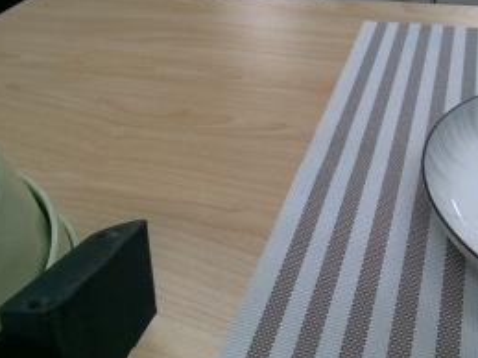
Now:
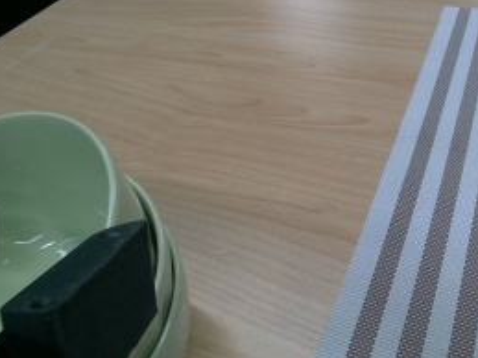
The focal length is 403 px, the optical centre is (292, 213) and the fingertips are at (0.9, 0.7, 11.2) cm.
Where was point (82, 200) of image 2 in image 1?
out of view
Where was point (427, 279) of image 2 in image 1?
[329, 271]
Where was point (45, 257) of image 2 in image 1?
out of view
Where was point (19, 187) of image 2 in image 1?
out of view
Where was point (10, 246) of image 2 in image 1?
out of view
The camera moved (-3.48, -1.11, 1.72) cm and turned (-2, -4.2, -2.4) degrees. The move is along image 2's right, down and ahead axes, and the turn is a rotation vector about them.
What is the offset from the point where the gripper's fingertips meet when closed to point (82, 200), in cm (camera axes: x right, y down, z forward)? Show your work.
In image 1: out of view, so can't triangulate
Depth by eye ≈ 18.2 cm
Right of the camera = (x − centre x) × depth ÷ focal length = (82 − 292) × 18.2 ÷ 403 = -9.5 cm
Down from the camera = (y − centre y) × depth ÷ focal length = (200 − 213) × 18.2 ÷ 403 = -0.6 cm
From the fingertips = (right, down, depth) − fingertips = (-9.5, -0.6, 18.2) − (0.9, 0.7, 11.2) = (-10.4, -1.3, 7.0) cm
Would closing now pinch that exact spot? no
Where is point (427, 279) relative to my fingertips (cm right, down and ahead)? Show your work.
In image 1: (329, 271)
Lens distortion: small
With the camera's turn undone = (329, 271) rotated by (2, 4.2, 2.4) degrees = (357, 259)
Shift in x = 357 − 427 = -70 px
Pixels from centre = 357 − 292 = 65 px
Depth = (focal length × move right − pixels from centre × move ahead) ÷ shift = (403 × (-3.48) − 65 × 1.72) ÷ (-70) = (-1402.44 − 111.8) ÷ (-70) = -1514.24 ÷ (-70) = 21.6 cm
Right of the camera = (x − centre x) × depth ÷ focal length = (427 − 292) × 21.6 ÷ 403 = 7.2 cm
Down from the camera = (y − centre y) × depth ÷ focal length = (279 − 213) × 21.6 ÷ 403 = 3.5 cm
From the fingertips = (right, down, depth) − fingertips = (7.2, 3.5, 21.6) − (0.9, 0.7, 11.2) = (6.3, 2.8, 10.4) cm
Would closing now pinch that exact spot? no
